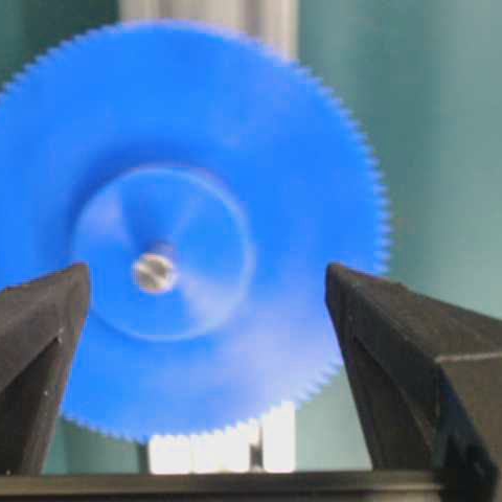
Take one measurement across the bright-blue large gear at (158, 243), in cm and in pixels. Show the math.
Actual span ≈ 15.3 cm
Edge pixels: (68, 419), (261, 42)
Apparent span = √((261 - 68)² + (419 - 42)²) = 424 px
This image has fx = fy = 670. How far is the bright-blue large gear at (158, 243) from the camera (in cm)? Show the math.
Distance from the camera = focal length · actual span / apparent span = 670 · 15.3 / 424 = 24.2 cm
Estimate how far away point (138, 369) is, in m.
0.244
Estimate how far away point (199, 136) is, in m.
0.222
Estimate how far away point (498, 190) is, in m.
0.274
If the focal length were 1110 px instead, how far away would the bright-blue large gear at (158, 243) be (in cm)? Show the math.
Distance from the camera = focal length · actual span / apparent span = 1110 · 15.3 / 424 = 40.1 cm
